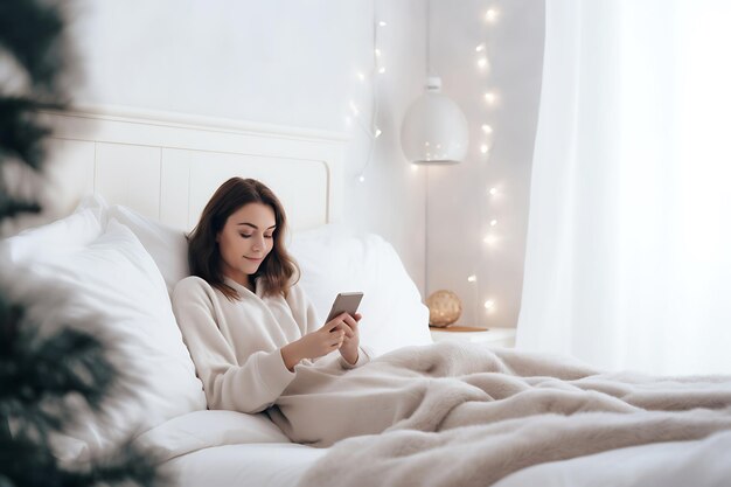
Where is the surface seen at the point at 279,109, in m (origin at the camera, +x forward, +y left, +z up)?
(2.73, 0.29, 0.45)

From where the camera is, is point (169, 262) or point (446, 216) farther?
point (446, 216)

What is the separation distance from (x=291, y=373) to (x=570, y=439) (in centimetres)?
68

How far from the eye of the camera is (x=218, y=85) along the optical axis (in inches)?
99.7

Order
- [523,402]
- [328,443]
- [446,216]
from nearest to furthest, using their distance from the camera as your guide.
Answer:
[523,402], [328,443], [446,216]

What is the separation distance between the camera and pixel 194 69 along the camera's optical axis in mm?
2461

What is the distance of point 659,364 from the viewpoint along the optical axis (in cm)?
257

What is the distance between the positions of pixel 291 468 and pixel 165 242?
857 millimetres

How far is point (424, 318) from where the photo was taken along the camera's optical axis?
254 cm

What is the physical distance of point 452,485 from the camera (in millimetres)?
1096

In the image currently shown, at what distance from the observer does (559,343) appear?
2.80 m

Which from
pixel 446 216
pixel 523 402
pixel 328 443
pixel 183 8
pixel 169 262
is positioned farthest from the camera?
pixel 446 216

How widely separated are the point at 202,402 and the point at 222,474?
33 centimetres

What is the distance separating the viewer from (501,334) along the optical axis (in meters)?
2.92

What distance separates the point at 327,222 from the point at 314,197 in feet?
0.35

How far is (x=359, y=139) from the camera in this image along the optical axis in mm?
3076

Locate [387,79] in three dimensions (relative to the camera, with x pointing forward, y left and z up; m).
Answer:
(3.21, -0.09, 0.65)

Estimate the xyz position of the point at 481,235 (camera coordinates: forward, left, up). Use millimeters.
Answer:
(3225, -462, 32)

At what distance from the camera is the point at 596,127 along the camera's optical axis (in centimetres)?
276

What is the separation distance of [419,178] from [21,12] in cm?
307

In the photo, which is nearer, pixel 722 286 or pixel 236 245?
pixel 236 245

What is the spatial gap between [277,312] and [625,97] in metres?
1.44

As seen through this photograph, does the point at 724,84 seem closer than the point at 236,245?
No
